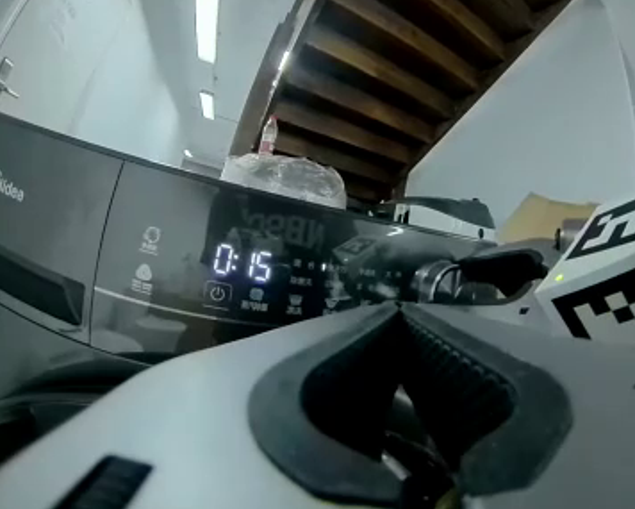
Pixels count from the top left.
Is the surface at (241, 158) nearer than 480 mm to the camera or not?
No
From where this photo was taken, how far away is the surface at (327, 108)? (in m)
About 1.683 m.
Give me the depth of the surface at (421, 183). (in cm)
Close to 199.0 cm.
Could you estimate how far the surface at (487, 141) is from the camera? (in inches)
About 54.3 in.
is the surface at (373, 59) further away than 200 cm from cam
No
